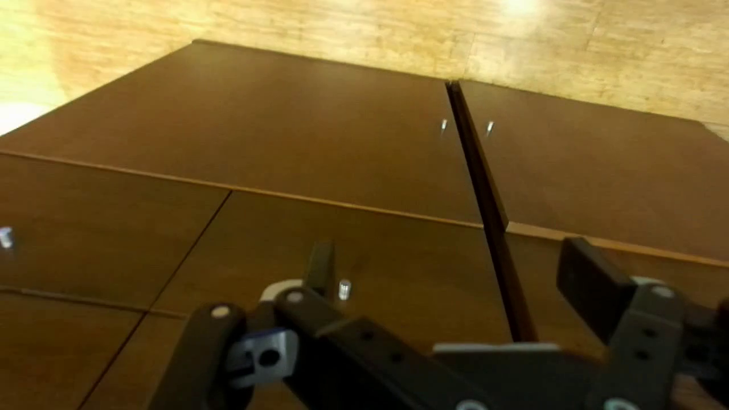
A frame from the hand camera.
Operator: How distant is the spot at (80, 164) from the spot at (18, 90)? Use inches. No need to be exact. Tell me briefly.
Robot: As the crow flies, the spot at (18, 90) to the spot at (80, 164) is 37 in.
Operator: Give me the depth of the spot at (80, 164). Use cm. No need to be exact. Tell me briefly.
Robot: The estimated depth of the spot at (80, 164) from the camera is 56 cm.
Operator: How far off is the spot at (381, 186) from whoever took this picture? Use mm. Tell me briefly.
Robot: From where the picture was taken, the spot at (381, 186) is about 623 mm away.
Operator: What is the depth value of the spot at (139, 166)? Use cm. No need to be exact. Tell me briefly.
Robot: Along the camera's viewing axis, the spot at (139, 166) is 58 cm out.
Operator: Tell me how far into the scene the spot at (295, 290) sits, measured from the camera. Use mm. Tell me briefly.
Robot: In camera coordinates, the spot at (295, 290) has a depth of 118 mm.
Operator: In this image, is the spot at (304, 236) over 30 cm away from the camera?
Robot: yes
